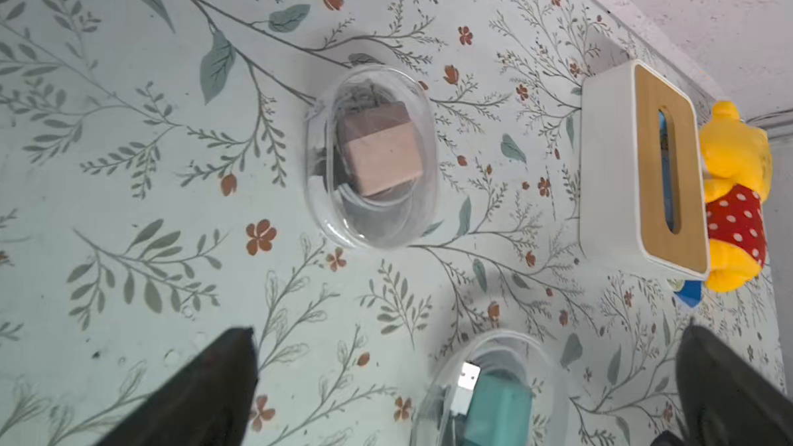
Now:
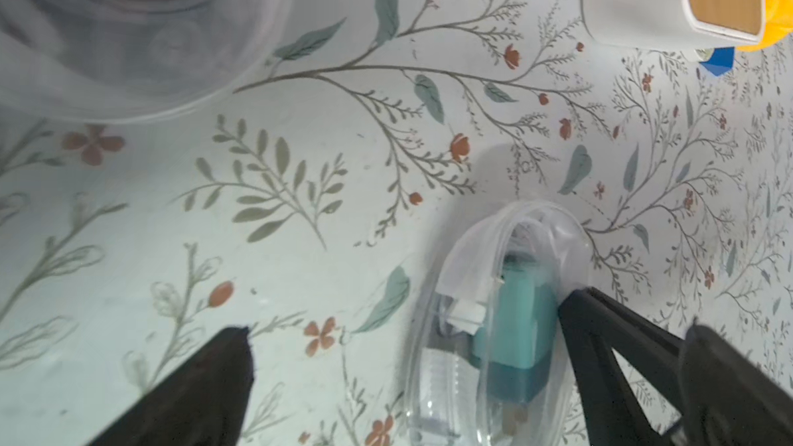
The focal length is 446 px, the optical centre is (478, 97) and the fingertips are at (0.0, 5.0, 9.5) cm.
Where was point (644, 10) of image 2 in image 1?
[618, 243]
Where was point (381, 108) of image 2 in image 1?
[454, 274]
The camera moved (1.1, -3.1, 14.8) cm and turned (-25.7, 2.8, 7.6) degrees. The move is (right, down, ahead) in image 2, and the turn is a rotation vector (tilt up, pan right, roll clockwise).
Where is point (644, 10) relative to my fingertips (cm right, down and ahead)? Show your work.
Match in image 1: (618, 243)
Lens distortion: small
With the camera's turn undone = (618, 243) rotated by (25.7, -2.8, -7.6) degrees = (594, 20)
Shift in x = 594 - 644 = -50 px
Pixels from centre = 594 - 478 = 116 px
Depth = (focal length * move right - pixels from centre * move ahead) / shift = (446 * 1.1 - 116 * 14.8) / (-50) = (490.6 - 1716.8) / (-50) = -1226.2 / (-50) = 24.5 cm
Right of the camera: about 9.2 cm
Down from the camera: about -4.5 cm
Offset = (right, down, depth) - fingertips = (9.2, -4.5, 24.5) - (0.0, 5.0, 9.5) = (9.2, -9.5, 15.0) cm
Between the fingers? no
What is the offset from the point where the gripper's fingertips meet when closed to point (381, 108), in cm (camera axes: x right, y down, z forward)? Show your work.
Match in image 1: (454, 274)
Lens distortion: small
With the camera's turn undone = (454, 274) rotated by (25.7, -2.8, -7.6) degrees = (443, 69)
Shift in x = 443 - 381 = 62 px
Pixels from centre = 443 - 478 = -35 px
Depth = (focal length * move right - pixels from centre * move ahead) / shift = (446 * 1.1 - (-35) * 14.8) / 62 = (490.6 - (-518)) / 62 = 1008.6 / 62 = 16.3 cm
Right of the camera = (x - centre x) * depth / focal length = (381 - 478) * 16.3 / 446 = -3.5 cm
Down from the camera = (y - centre y) * depth / focal length = (108 - 97) * 16.3 / 446 = 0.4 cm
Offset = (right, down, depth) - fingertips = (-3.5, 0.4, 16.3) - (0.0, 5.0, 9.5) = (-3.5, -4.6, 6.8) cm
Between the fingers? no
